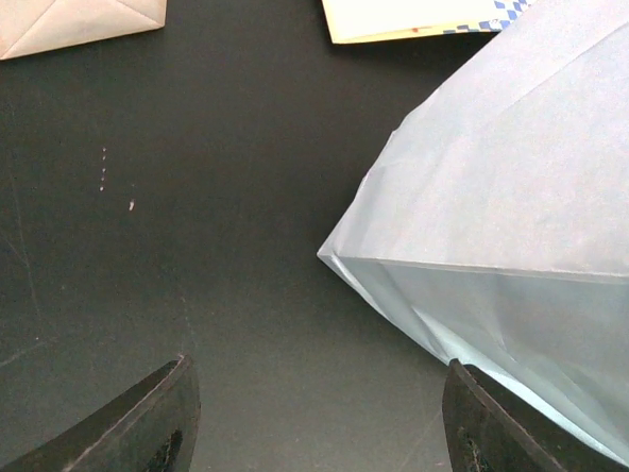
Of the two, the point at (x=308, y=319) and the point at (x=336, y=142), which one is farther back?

point at (x=336, y=142)

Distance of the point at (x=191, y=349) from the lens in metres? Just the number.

0.250

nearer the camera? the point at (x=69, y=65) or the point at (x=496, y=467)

point at (x=496, y=467)

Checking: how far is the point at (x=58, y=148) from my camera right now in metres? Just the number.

0.259

